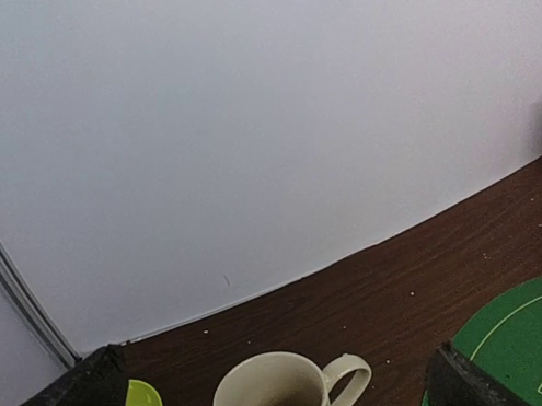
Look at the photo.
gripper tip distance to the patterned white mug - 9.8 in
